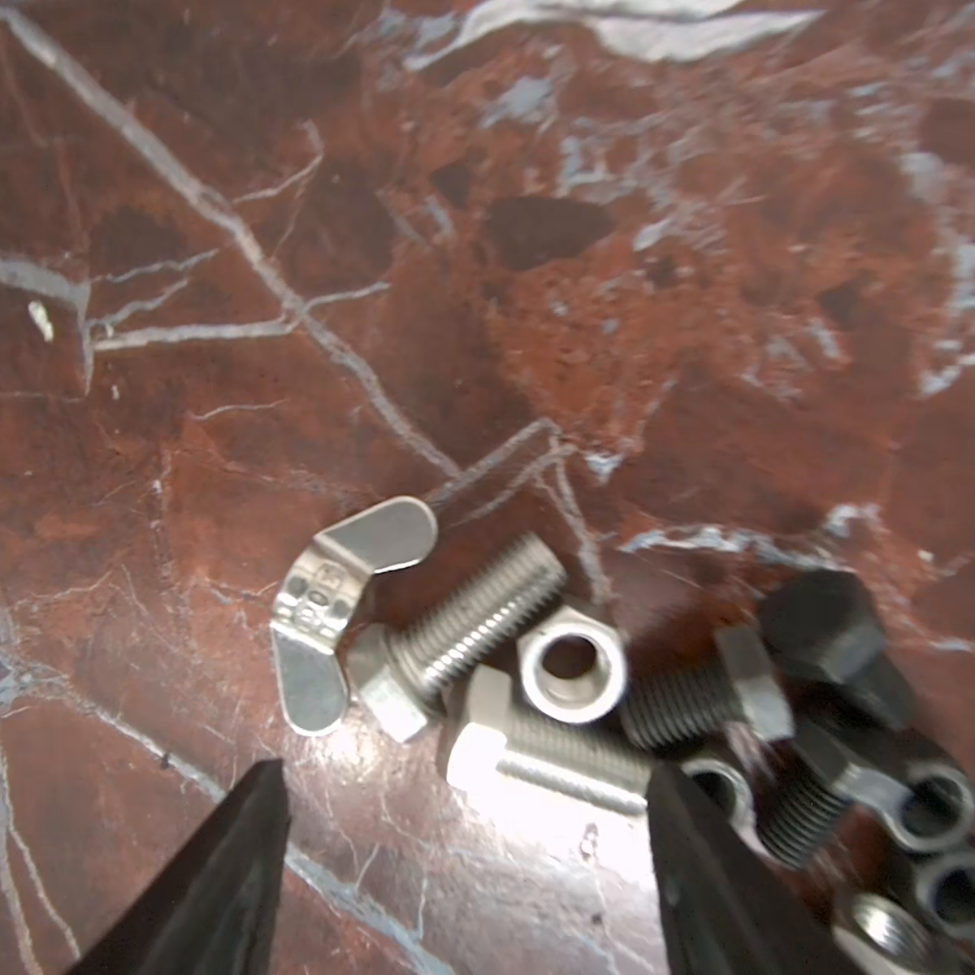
Measured left/right from the fingertips, the black screw at pixel (828, 641) sits 7 centimeters right.
The TCP must translate sideways to align with the wing nut at pixel (322, 607), by 3 centimeters left.
The approach-axis offset between the TCP and the silver screw at pixel (482, 626) is 3 centimeters.
Aligning the TCP with the silver nut at pixel (573, 672) requires a shift to the right.
Ignoring sideways offset, the silver nut at pixel (573, 672) is ahead of the fingertips along the tool axis by 4 centimeters.
